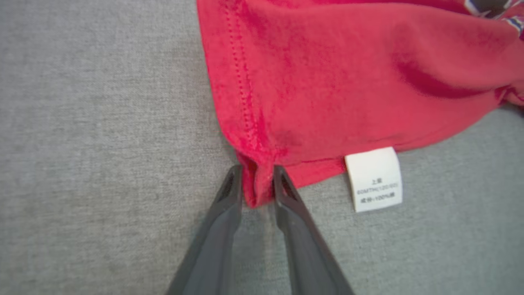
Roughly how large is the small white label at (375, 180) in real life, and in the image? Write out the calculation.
True span: about 3.1 cm
Edge pixels: (369, 151), (381, 208)
Apparent span = sqrt((381 - 369)^2 + (208 - 151)^2) = 58 px
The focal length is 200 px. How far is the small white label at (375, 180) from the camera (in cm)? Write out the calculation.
Depth = focal length * true span / apparent span = 200 * 3.1 / 58 = 10.7 cm
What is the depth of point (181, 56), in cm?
10.8
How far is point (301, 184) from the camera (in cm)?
10.0
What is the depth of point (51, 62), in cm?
9.6
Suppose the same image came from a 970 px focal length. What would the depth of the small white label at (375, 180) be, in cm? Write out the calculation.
Depth = focal length * true span / apparent span = 970 * 3.1 / 58 = 51.8 cm
